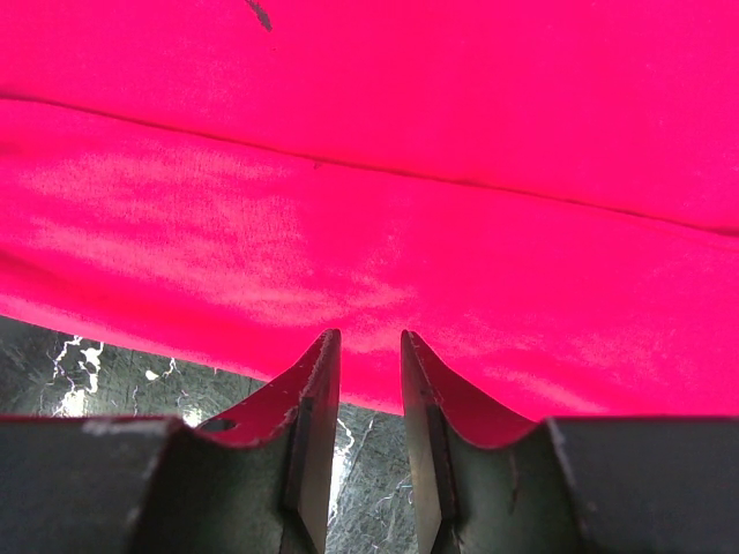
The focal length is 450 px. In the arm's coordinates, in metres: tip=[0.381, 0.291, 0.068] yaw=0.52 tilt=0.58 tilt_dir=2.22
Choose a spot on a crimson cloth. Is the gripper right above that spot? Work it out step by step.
Crimson cloth: pixel (501, 179)
Spot straight below the gripper: (380, 291)
Gap right in the picture ≈ 0.049 m
Gap up in the picture ≈ 0.048 m
Picture right, in the arm's axes = (cos(yaw), sin(yaw)) = (cos(0.52), sin(0.52)) = (0.868, 0.497)
Picture up, in the arm's axes = (-sin(yaw), cos(yaw)) = (-0.497, 0.868)
Move = gap right * picture right + gap up * picture up = 0.049 * (0.868, 0.497) + 0.048 * (-0.497, 0.868) = (0.019, 0.066) m
New position = tip + move = (0.381, 0.291) + (0.019, 0.066) = (0.400, 0.357) m
Length of the move = sqrt(0.019^2 + 0.066^2) = 0.069 m
Lined up (within 0.02 m)? 0.069 >= 0.02, so no
